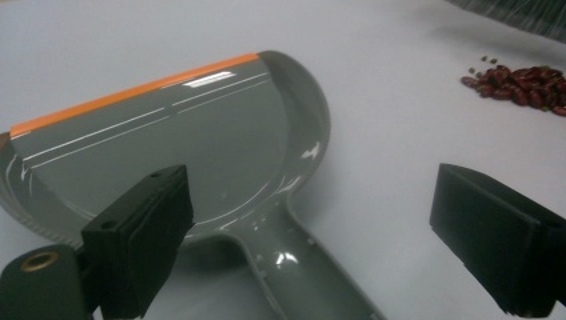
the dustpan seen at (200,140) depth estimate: 18.6cm
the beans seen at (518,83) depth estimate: 23.7cm
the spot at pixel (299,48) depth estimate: 26.4cm
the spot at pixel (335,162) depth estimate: 18.6cm
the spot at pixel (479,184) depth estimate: 7.5cm
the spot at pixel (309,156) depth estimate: 18.3cm
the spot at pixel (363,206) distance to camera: 16.7cm
